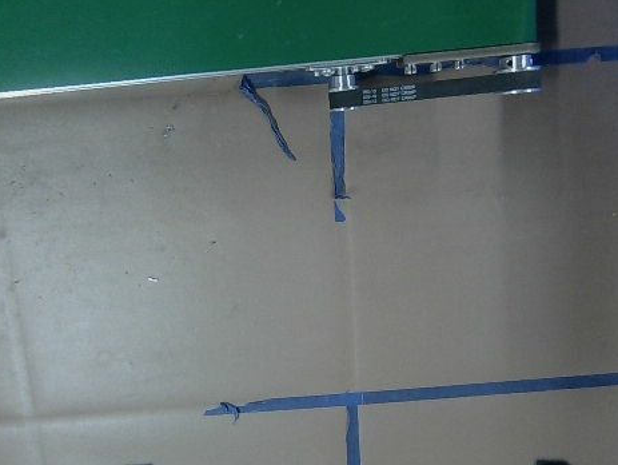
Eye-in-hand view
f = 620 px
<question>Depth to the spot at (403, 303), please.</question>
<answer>Roughly 46.2 centimetres.</answer>
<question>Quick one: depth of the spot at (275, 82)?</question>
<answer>Roughly 43.0 centimetres.</answer>
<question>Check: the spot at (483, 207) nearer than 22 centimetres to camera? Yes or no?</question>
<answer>No.</answer>
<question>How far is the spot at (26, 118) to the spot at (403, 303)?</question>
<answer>Roughly 30.0 centimetres.</answer>
